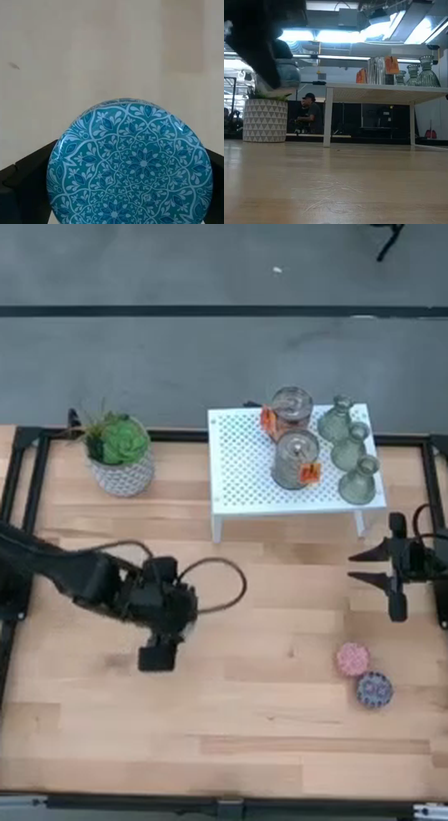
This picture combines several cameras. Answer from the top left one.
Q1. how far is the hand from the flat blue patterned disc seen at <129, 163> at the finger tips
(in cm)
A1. Roughly 3.9 centimetres

